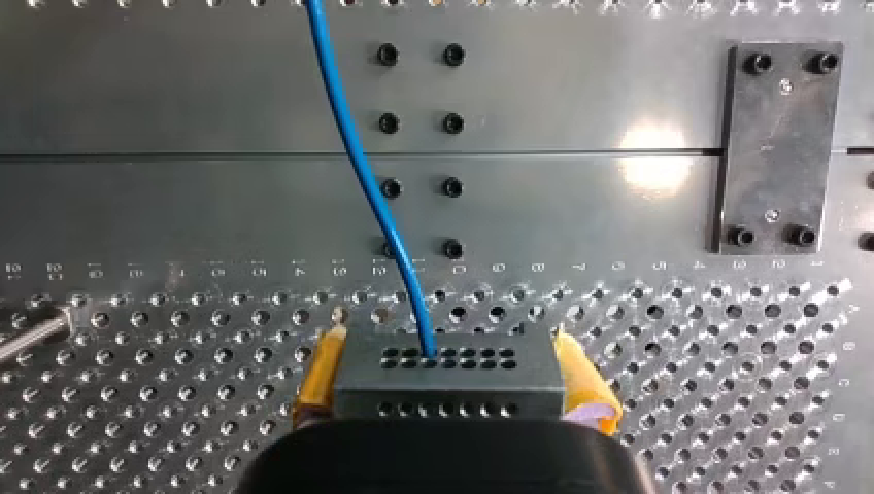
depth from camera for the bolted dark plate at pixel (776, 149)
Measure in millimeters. I'd say 295 millimeters.
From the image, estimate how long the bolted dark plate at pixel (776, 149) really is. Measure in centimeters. Roughly 9.9 centimeters.
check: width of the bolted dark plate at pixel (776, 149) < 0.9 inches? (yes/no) no
